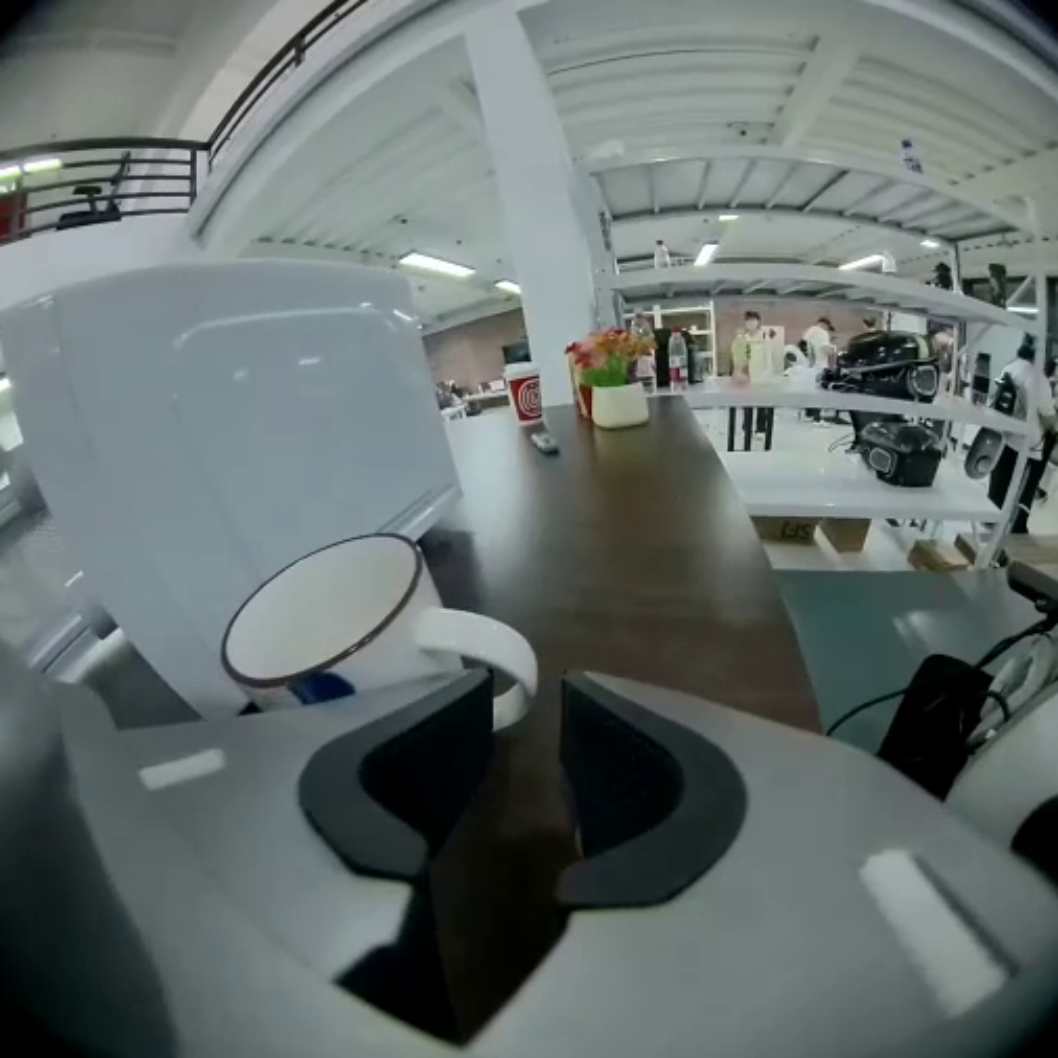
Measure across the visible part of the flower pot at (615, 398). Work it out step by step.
True span: about 10.1 cm
Edge pixels: (593, 410), (647, 403)
Span in pixels = sqrt((647 - 593)^2 + (410 - 403)^2) = 54 px
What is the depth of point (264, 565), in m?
0.145
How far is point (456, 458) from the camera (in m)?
0.586
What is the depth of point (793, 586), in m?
1.074
